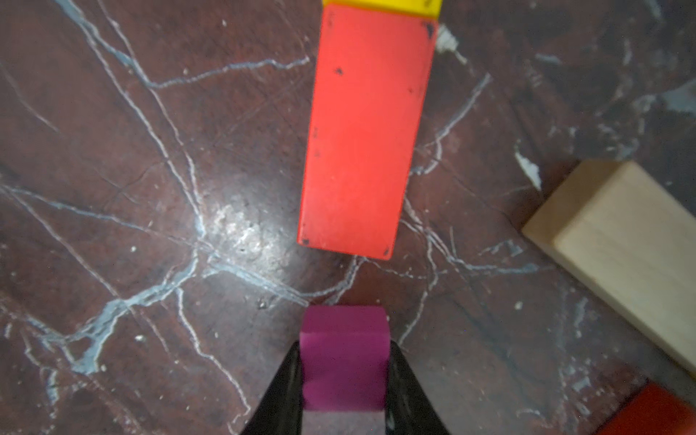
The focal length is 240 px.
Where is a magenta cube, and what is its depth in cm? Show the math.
Position in the image: (344, 334)
Edges: (301, 358), (388, 358)
Apparent size = 388 - 301 = 87 px
Real size: about 2.9 cm
Distance = focal length * real size / apparent size = 240 * 2.9 / 87 = 8.0 cm
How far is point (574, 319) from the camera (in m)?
0.093
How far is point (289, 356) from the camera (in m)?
0.083
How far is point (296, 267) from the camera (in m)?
0.091
